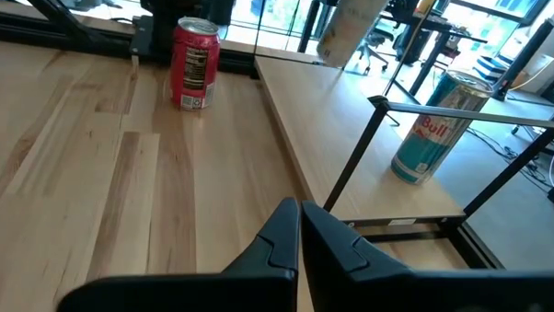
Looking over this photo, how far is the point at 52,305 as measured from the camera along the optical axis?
0.219 meters

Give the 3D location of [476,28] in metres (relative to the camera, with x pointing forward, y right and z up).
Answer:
(3.834, 2.569, 1.639)

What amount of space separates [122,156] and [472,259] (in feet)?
1.434

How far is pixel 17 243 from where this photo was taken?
0.810 ft

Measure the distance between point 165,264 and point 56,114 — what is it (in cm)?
26.4

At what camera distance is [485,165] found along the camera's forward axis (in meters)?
2.417

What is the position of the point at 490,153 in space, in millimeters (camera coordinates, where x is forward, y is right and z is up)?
(2612, 1880, 24)

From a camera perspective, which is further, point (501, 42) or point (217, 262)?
point (501, 42)

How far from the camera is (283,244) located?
0.069 metres

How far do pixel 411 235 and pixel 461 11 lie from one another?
4.434 meters

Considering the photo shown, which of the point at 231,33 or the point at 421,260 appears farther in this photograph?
the point at 231,33

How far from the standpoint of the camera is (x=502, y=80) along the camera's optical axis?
12.258 ft

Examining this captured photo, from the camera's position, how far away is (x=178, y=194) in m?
0.331

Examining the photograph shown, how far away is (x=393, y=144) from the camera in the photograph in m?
0.450

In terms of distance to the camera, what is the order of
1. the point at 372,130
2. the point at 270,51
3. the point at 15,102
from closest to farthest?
the point at 372,130
the point at 15,102
the point at 270,51

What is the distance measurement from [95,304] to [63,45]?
62.1 centimetres

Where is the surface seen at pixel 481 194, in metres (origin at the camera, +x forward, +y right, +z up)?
(0.342, 0.237, -0.045)

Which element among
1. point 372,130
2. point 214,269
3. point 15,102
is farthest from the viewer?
point 15,102

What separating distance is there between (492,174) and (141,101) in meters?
2.677

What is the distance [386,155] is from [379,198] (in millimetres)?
100

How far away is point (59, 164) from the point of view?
321 millimetres

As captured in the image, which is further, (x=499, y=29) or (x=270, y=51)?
(x=499, y=29)

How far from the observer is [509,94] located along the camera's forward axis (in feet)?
13.336
